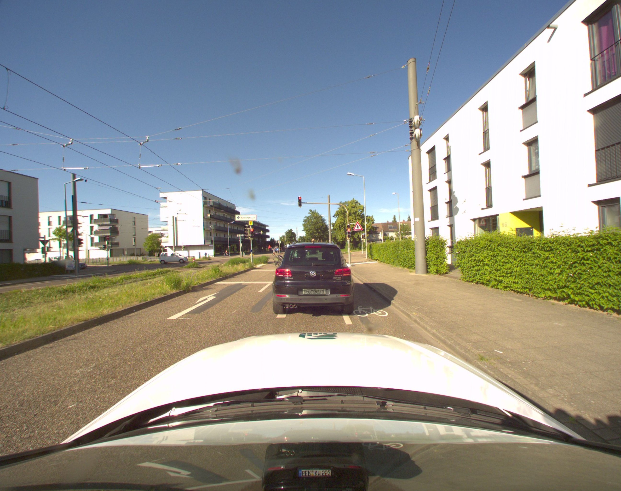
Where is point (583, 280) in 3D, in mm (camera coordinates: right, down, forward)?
(5307, 709, 4598)

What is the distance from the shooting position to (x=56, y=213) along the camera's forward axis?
196ft

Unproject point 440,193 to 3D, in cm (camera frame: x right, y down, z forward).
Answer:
(858, -341, 1580)

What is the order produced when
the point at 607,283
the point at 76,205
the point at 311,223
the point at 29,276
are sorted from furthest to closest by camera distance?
the point at 311,223 → the point at 76,205 → the point at 29,276 → the point at 607,283

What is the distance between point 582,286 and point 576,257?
59 cm

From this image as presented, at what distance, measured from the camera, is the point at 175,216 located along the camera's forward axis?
57091mm

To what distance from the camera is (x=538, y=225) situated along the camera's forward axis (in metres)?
10.4

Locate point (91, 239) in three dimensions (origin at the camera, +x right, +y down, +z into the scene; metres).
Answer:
(-57.40, -1.14, 59.77)

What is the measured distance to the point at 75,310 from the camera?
18.6ft

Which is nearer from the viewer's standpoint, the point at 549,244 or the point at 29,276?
the point at 549,244

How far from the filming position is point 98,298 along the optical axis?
6986 mm

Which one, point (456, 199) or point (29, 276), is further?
point (29, 276)

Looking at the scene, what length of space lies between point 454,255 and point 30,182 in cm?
3472

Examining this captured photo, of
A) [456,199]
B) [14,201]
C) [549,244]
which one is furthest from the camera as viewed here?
[14,201]

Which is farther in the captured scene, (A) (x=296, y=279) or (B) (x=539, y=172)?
(B) (x=539, y=172)

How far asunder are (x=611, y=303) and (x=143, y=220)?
285 feet

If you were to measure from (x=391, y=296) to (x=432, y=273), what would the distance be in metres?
5.27

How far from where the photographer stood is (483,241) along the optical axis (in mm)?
7044

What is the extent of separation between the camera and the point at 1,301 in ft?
25.6

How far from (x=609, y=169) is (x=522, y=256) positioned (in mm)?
4466

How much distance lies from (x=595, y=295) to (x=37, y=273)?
103 ft

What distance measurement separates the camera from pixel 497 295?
5.90 metres

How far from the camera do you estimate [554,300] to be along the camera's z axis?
538cm
